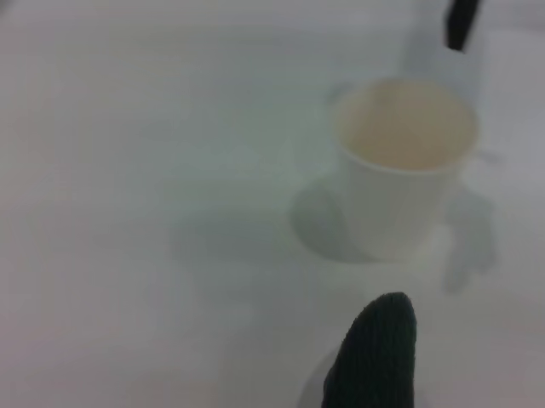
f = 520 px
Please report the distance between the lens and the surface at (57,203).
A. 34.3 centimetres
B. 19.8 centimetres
A. 34.3 centimetres

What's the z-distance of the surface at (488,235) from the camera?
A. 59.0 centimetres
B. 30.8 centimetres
B. 30.8 centimetres

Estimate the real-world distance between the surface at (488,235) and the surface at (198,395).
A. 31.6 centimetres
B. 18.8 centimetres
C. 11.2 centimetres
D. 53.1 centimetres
B. 18.8 centimetres

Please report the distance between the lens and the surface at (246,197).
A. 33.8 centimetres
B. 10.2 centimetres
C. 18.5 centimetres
A. 33.8 centimetres

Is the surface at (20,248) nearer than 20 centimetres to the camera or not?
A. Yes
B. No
B. No

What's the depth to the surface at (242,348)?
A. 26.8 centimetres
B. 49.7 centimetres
A. 26.8 centimetres

